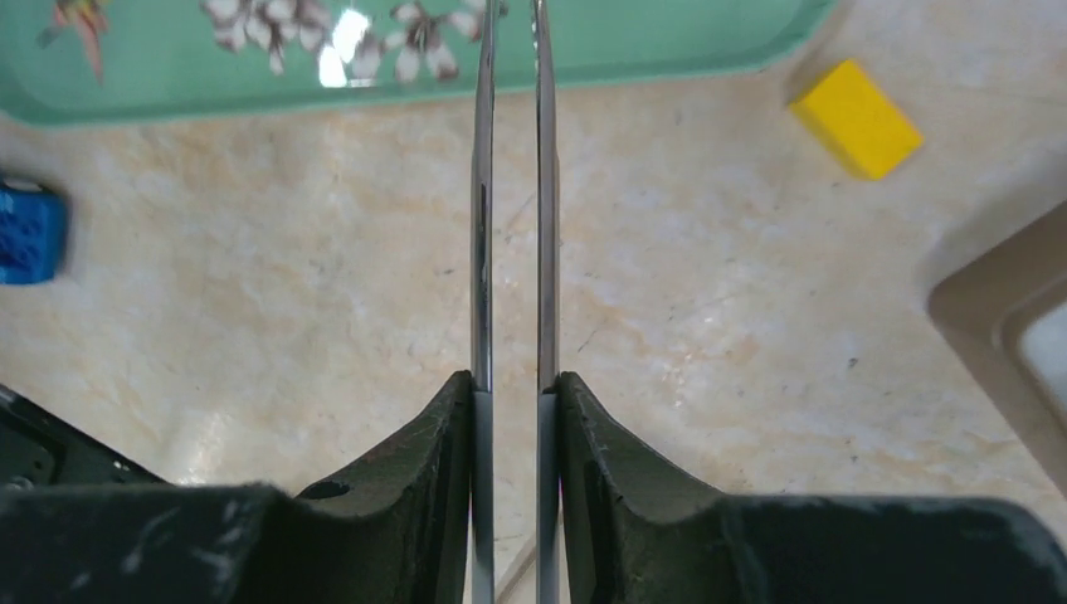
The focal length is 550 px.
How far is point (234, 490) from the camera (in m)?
0.034
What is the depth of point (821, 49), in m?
0.252
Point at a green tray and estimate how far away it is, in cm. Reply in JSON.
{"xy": [171, 76], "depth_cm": 29.2}
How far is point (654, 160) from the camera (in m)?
0.274
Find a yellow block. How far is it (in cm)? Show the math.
Pixel: (846, 112)
Edge pixels: (820, 82), (896, 165)
Size in the image = sqrt((896 - 820)^2 + (165 - 82)^2) = 113 px
Actual size ≈ 5.0 cm
Depth = focal length * actual size / size in the image = 550 * 5.0 / 113 = 24.3 cm
